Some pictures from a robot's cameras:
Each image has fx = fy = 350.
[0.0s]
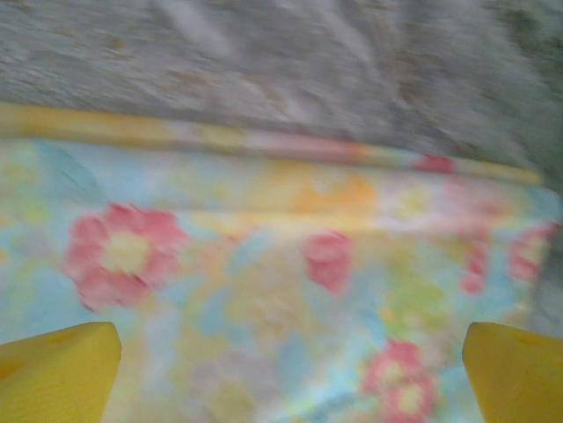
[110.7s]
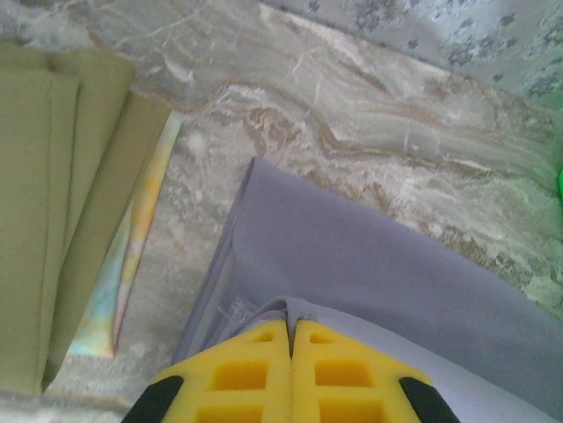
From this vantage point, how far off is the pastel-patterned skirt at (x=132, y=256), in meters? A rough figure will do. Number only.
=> 0.26
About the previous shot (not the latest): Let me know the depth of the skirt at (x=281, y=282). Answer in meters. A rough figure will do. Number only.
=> 0.18
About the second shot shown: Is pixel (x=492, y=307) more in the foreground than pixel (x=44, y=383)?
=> No.
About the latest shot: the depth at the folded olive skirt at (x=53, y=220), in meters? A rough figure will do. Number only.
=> 0.20
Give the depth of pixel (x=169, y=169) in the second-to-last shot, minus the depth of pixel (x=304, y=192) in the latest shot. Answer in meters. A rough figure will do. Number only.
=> -0.17
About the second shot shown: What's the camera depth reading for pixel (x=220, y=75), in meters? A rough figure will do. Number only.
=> 0.32
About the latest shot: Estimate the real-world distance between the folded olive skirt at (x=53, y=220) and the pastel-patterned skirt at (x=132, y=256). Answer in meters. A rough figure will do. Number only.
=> 0.07
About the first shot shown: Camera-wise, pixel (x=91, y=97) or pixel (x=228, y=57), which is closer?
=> pixel (x=91, y=97)
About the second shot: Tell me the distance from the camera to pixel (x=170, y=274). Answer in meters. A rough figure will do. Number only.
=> 0.27
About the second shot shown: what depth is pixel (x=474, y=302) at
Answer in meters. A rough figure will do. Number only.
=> 0.33
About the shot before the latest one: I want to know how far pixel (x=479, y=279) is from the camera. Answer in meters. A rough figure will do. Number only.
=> 0.24
